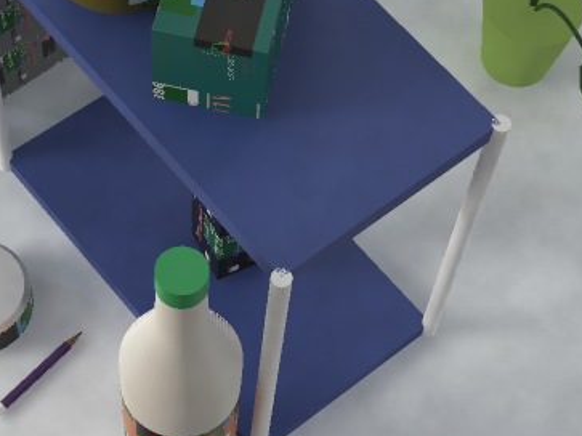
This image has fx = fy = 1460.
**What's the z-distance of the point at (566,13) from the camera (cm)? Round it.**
119cm

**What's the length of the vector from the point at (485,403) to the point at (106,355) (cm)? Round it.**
29cm

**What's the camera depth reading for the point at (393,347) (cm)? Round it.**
109cm

